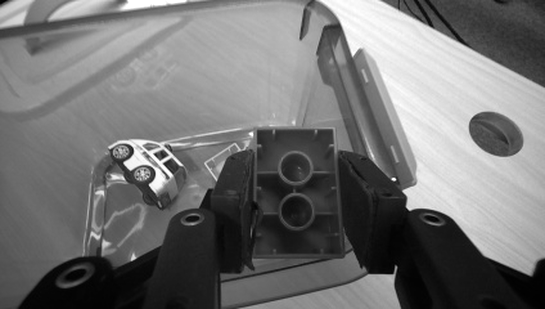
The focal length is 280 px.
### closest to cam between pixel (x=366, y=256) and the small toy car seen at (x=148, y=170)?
It's pixel (x=366, y=256).

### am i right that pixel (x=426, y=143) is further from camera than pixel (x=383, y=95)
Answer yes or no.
Yes

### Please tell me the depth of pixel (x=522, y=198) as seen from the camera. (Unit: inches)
Close to 9.6 in.

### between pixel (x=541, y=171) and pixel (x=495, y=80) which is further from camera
The farther one is pixel (x=495, y=80).

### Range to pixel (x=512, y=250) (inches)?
That's 9.0 in.

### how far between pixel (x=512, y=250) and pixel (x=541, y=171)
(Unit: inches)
Close to 3.3 in.

